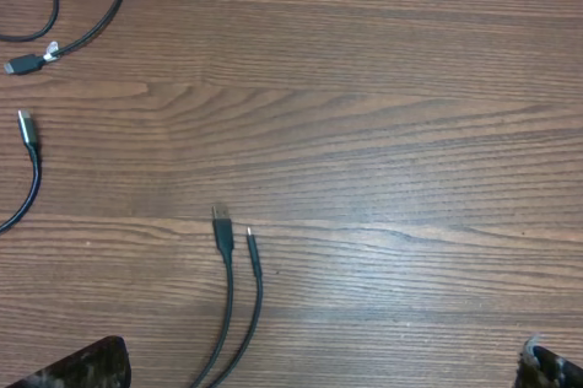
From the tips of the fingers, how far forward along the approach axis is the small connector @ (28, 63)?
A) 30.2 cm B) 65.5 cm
A

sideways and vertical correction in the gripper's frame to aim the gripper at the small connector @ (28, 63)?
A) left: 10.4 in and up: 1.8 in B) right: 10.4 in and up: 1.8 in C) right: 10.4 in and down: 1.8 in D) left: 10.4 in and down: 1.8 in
A

